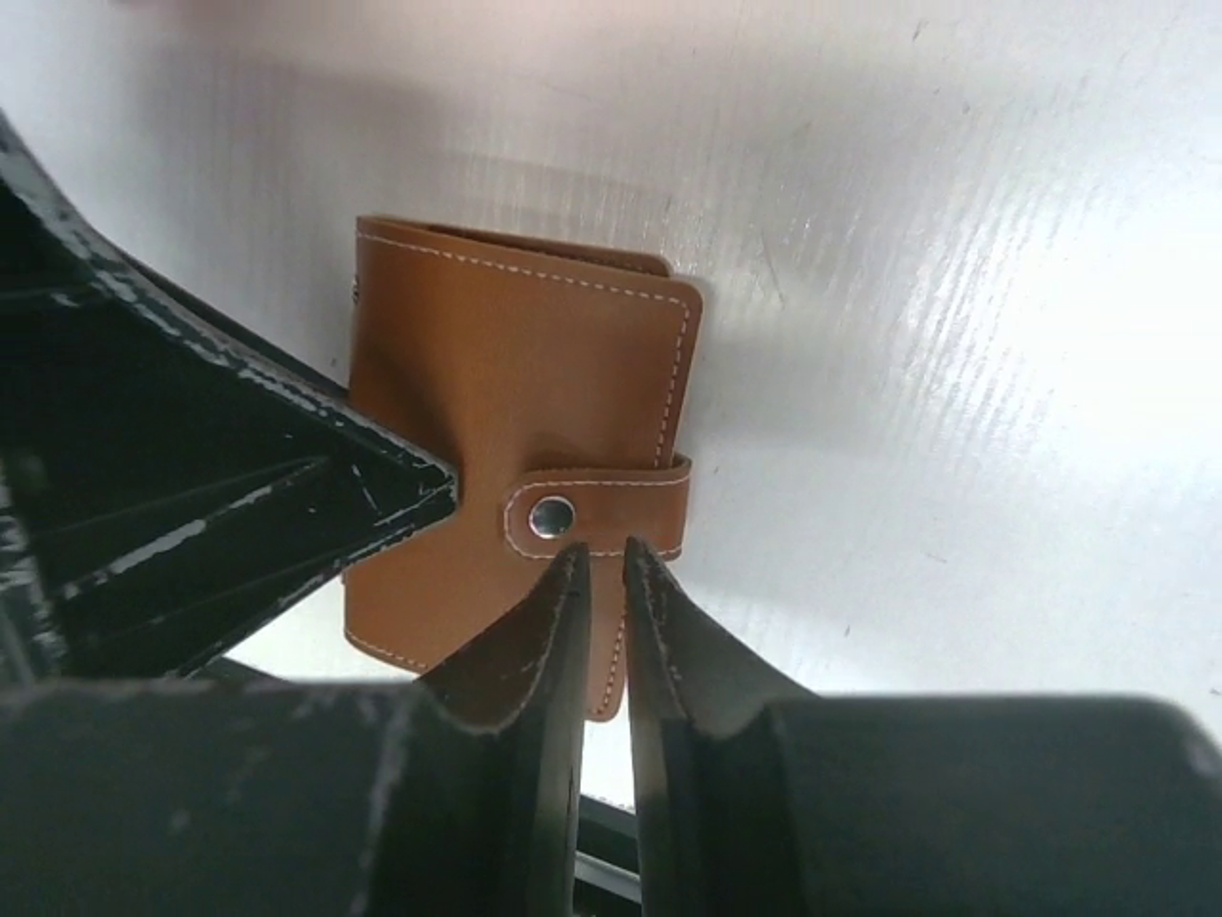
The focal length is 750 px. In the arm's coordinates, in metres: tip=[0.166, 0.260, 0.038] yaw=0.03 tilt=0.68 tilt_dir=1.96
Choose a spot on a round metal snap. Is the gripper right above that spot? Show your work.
Round metal snap: pixel (550, 512)
Where the gripper would land: (625, 533)
Offset right in the picture ≈ -0.016 m
Offset up in the picture ≈ 0.004 m
Picture right, in the arm's axes = (cos(yaw), sin(yaw)) = (cos(0.03), sin(0.03)) = (1.000, 0.030)
Picture up, in the arm's axes = (-sin(yaw), cos(yaw)) = (-0.030, 1.000)
Move = offset right × picture right + offset up × picture up = -0.016 × (1.000, 0.030) + 0.004 × (-0.030, 1.000) = (-0.016, 0.004) m
Goal = tip + move = (0.166, 0.260) + (-0.016, 0.004) = (0.150, 0.264) m
Distance to move = √((-0.016)² + 0.004²) = 0.016 m
Lined up (within 0.02 m)? 0.016 < 0.02, so yes
